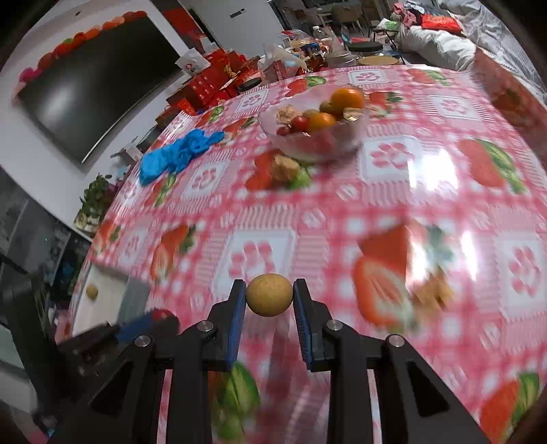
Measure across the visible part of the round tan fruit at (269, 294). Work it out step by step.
Physical size ~ 2.4 cm
Edge pixels: (269, 273), (269, 317)
Size in pixels = 317 - 273 = 44 px
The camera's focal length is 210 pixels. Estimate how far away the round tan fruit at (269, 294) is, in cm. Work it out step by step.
Distance from the camera = focal length * physical size / size in pixels = 210 * 2.4 / 44 = 11.5 cm
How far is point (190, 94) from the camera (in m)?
1.49
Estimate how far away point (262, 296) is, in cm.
10.6
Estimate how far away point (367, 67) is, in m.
0.29
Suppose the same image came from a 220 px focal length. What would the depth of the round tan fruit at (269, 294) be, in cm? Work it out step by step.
Distance from the camera = focal length * physical size / size in pixels = 220 * 2.4 / 44 = 12.0 cm
